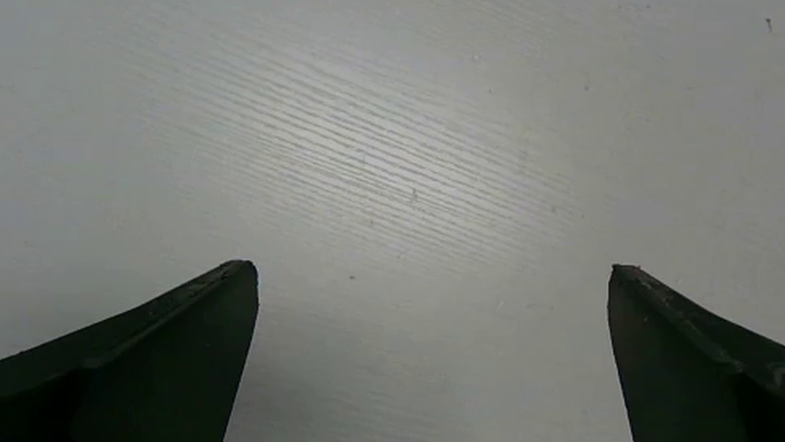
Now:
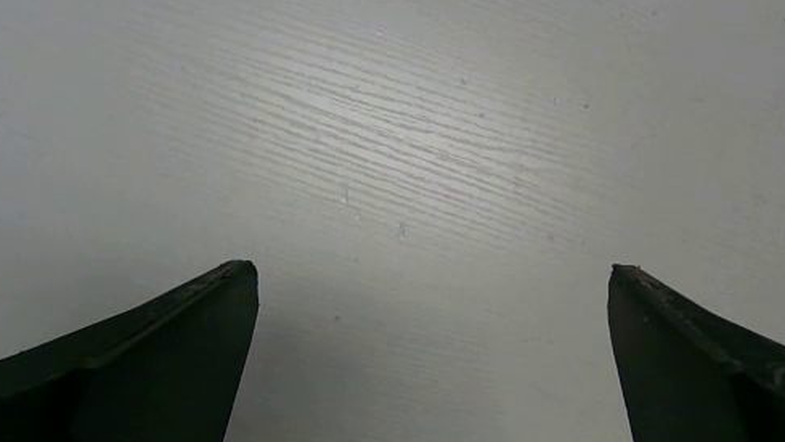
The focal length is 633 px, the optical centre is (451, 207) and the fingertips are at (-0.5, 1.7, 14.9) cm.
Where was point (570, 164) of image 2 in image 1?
[570, 141]
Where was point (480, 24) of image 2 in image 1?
[489, 10]
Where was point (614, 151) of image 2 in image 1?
[612, 132]
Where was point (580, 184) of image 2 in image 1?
[580, 160]
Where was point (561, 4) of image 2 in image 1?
out of view
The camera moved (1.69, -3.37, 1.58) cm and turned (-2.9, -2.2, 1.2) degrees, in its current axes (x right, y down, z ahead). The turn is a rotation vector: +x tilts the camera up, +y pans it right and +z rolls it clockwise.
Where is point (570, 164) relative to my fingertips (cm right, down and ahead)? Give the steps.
In image 1: (570, 141)
Lens distortion: small
Without the rotation = (570, 141) rotated by (2.9, 2.2, -1.2) degrees = (594, 105)
Disparity in y = 105 − 164 = -59 px
Pixels from centre = 105 − 207 = -102 px
Depth = (focal length × move down − pixels from centre × move ahead) ÷ disparity = (633 × (-3.37) − (-102) × 1.58) ÷ (-59) = (-2133.21 − (-161.16)) ÷ (-59) = -1972.05 ÷ (-59) = 33.4 cm
Right of the camera = (x − centre x) × depth ÷ focal length = (570 − 451) × 33.4 ÷ 633 = 6.3 cm
Down from the camera = (y − centre y) × depth ÷ focal length = (164 − 207) × 33.4 ÷ 633 = -2.3 cm
From the fingertips = (right, down, depth) − fingertips = (6.3, -2.3, 33.4) − (-0.5, 1.7, 14.9) = (6.8, -4.0, 18.5) cm
Would closing now pinch that exact spot? no
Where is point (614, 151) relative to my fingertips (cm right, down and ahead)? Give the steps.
In image 1: (612, 132)
Lens distortion: small
Without the rotation = (612, 132) rotated by (2.9, 2.2, -1.2) degrees = (637, 95)
Disparity in y = 95 − 151 = -56 px
Pixels from centre = 95 − 207 = -112 px
Depth = (focal length × move down − pixels from centre × move ahead) ÷ disparity = (633 × (-3.37) − (-112) × 1.58) ÷ (-56) = (-2133.21 − (-176.96)) ÷ (-56) = -1956.25 ÷ (-56) = 34.9 cm
Right of the camera = (x − centre x) × depth ÷ focal length = (614 − 451) × 34.9 ÷ 633 = 9.0 cm
Down from the camera = (y − centre y) × depth ÷ focal length = (151 − 207) × 34.9 ÷ 633 = -3.1 cm
From the fingertips = (right, down, depth) − fingertips = (9.0, -3.1, 34.9) − (-0.5, 1.7, 14.9) = (9.5, -4.8, 20.0) cm
Would closing now pinch that exact spot? no
